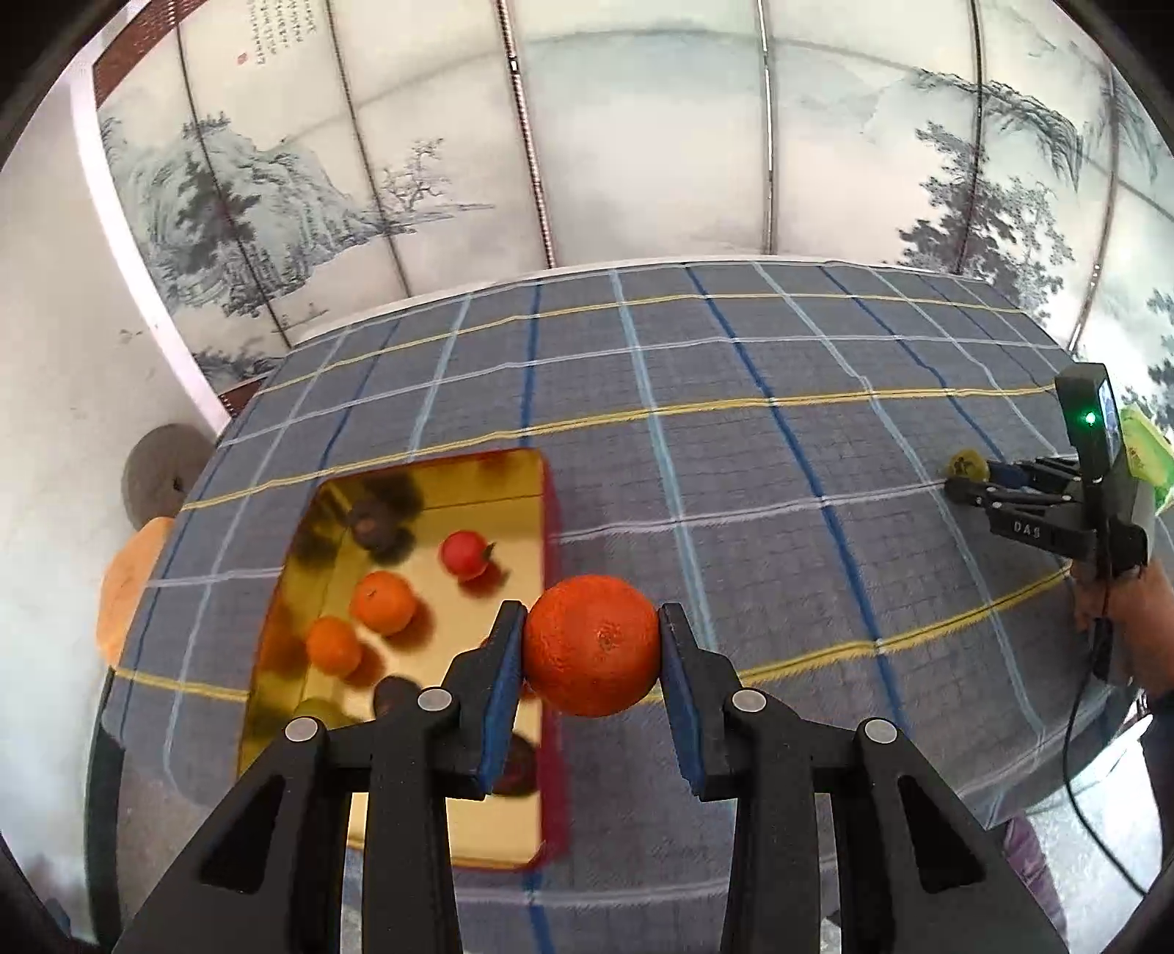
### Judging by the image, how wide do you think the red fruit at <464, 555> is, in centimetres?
3 cm

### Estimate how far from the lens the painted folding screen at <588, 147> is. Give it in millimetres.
707 mm

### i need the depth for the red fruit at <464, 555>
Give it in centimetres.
27 cm

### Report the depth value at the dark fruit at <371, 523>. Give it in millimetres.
292 mm

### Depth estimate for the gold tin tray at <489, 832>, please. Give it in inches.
7 in

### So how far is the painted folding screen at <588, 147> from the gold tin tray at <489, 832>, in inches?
40 in

